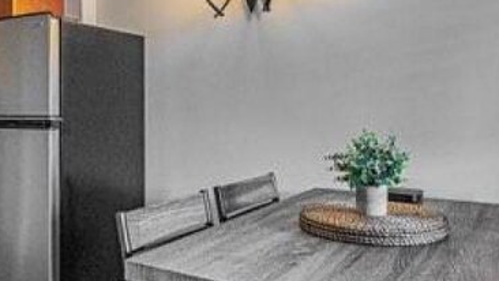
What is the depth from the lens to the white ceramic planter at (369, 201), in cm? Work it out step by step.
Edges: (355, 201), (388, 201)
Physical size parallel to the image plane ≈ 9.1 cm
Size in pixels = 388 − 355 = 33 px
Focal length ≈ 550 px
Depth = focal length × physical size ÷ size in pixels = 550 × 9.1 ÷ 33 = 151.7 cm
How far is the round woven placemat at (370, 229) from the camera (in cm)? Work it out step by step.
Edges: (299, 223), (448, 223)
Physical size parallel to the image plane ≈ 37.6 cm
Size in pixels = 448 − 299 = 149 px
Depth = focal length × physical size ÷ size in pixels = 550 × 37.6 ÷ 149 = 138.8 cm
